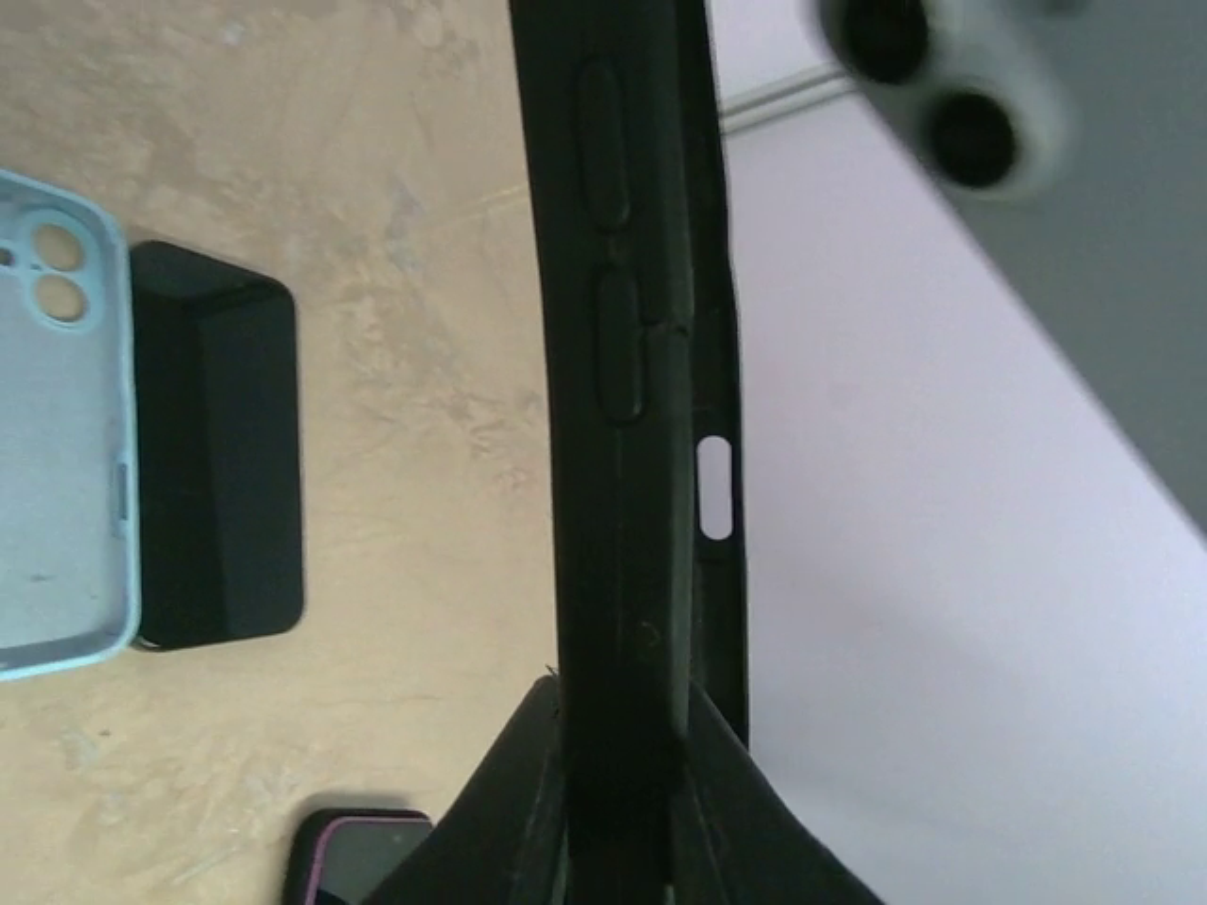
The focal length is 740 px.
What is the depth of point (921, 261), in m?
0.710
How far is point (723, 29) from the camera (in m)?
0.656
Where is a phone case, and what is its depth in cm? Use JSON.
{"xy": [68, 460], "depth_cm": 23.1}
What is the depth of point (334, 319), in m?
0.352
